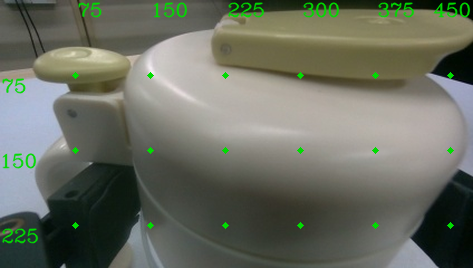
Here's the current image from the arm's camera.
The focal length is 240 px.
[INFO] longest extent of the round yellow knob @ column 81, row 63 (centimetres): 2.1
